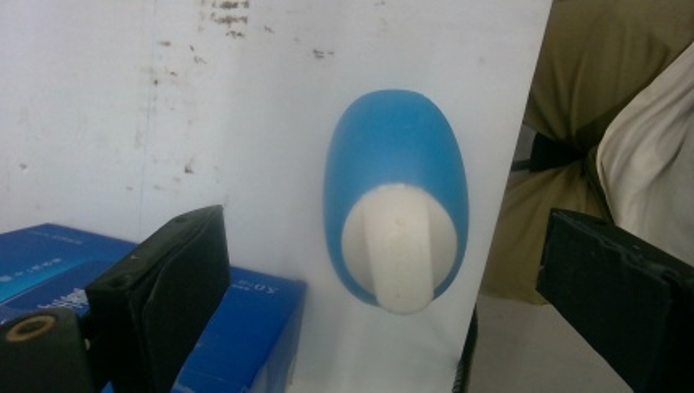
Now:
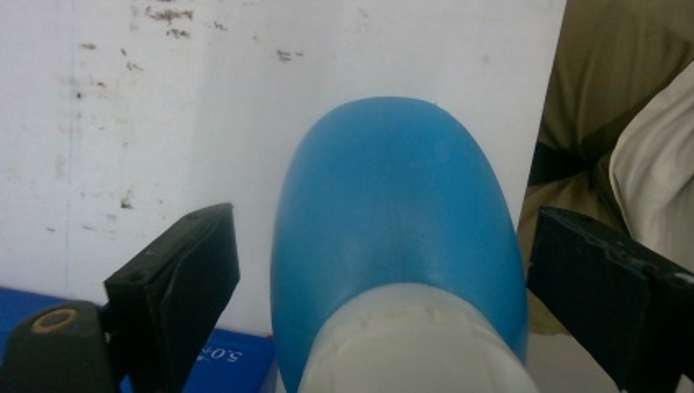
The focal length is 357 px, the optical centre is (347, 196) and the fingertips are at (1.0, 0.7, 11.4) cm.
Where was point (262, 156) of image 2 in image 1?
[299, 135]
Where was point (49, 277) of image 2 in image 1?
[126, 226]
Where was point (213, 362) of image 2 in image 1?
[256, 292]
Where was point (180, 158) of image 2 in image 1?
[233, 134]
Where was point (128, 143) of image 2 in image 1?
[192, 121]
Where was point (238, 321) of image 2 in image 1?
[273, 267]
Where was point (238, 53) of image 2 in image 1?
[282, 51]
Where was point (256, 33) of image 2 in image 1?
[297, 35]
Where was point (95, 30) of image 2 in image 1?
[171, 30]
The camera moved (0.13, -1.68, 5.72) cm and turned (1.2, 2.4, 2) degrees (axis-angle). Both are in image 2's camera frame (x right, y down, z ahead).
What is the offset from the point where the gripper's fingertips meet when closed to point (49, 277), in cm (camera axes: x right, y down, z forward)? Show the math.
Same point in image 1: (126, 226)
Lens distortion: small
Without the rotation = (126, 226) rotated by (-1.2, -2.4, -2) degrees = (106, 243)
Parallax in x = 106 − 49 = 57 px
Pixels from centre = 106 − 347 = -241 px
Depth = (focal length × move right − pixels from centre × move ahead) / parallax = (357 × 0.13 − (-241) × 5.72) / 57 = (46.41 − (-1378.52)) / 57 = 1424.93 / 57 = 25.0 cm
Right of the camera ≈ -21.1 cm
Down from the camera ≈ 5.8 cm
Offset = (right, down, depth) − fingertips = (-21.1, 5.8, 25.0) − (1.0, 0.7, 11.4) = (-22.1, 5.1, 13.6) cm
Between the fingers? no
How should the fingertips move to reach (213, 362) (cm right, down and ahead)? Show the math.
Same point in image 1: (256, 292)
Lens distortion: small
Without the rotation = (256, 292) rotated by (-1.2, -2.4, -2) degrees = (243, 305)
Parallax in y = 305 − 362 = -57 px
Pixels from centre = 305 − 196 = 109 px
Depth = (focal length × move down − pixels from centre × move ahead) / parallax = (357 × (-1.68) − 109 × 5.72) / (-57) = (-599.76 − 623.48) / (-57) = -1223.24 / (-57) = 21.5 cm
Right of the camera ≈ -8.1 cm
Down from the camera ≈ 10.1 cm
Offset = (right, down, depth) − fingertips = (-8.1, 10.1, 21.5) − (1.0, 0.7, 11.4) = (-9.1, 9.4, 10.1) cm
Between the fingers? no
